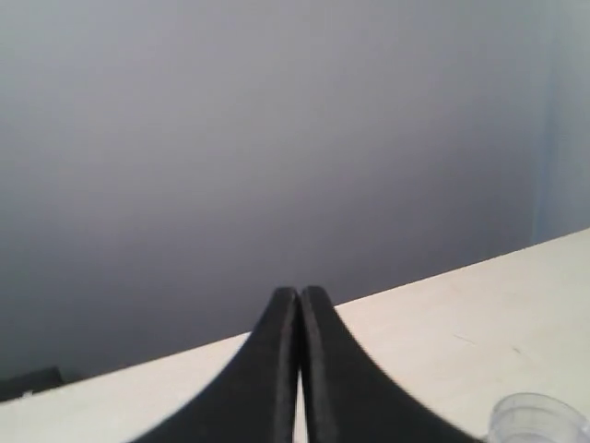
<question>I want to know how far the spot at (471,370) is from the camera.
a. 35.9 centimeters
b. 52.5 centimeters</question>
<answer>b</answer>
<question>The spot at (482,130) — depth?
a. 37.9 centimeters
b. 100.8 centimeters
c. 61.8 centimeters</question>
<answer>b</answer>
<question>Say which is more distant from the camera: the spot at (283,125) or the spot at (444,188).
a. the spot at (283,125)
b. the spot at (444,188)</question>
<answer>b</answer>
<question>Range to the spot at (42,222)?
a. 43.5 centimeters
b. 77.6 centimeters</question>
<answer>b</answer>
